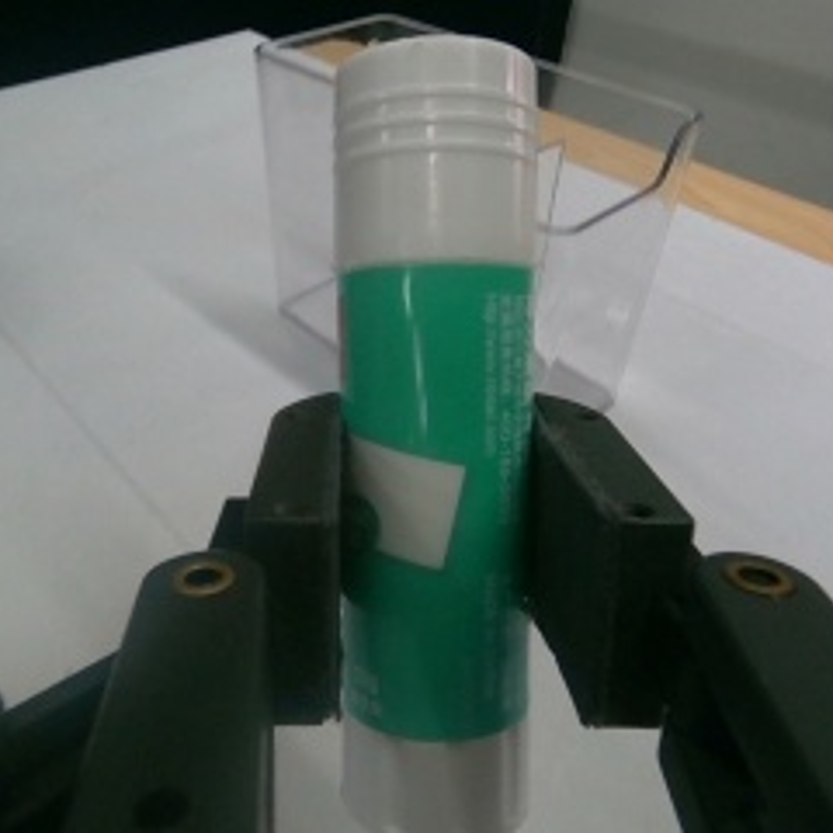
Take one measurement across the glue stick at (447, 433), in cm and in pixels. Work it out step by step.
Physical size ≈ 2.2 cm
Opposite edges: (348, 433), (529, 433)
Size in pixels = 529 - 348 = 181 px
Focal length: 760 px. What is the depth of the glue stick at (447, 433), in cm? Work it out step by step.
Distance from the camera = focal length * physical size / size in pixels = 760 * 2.2 / 181 = 9.2 cm
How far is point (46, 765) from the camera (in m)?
0.063
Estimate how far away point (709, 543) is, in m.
0.219
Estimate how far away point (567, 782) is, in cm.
17.0
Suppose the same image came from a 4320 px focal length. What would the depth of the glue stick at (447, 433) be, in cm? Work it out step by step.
Distance from the camera = focal length * physical size / size in pixels = 4320 * 2.2 / 181 = 52.5 cm
